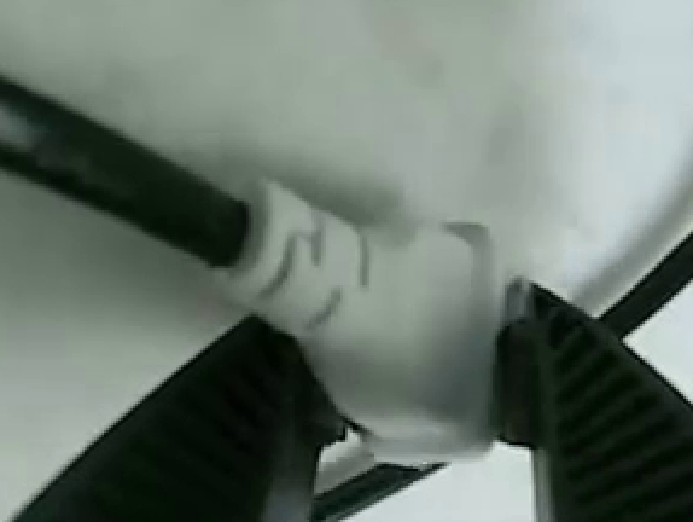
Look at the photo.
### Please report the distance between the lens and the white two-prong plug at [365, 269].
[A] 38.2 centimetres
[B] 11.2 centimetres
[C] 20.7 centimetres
B

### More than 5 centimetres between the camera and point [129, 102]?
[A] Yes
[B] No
A

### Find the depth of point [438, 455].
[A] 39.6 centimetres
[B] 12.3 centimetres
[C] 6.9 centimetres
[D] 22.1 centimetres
B

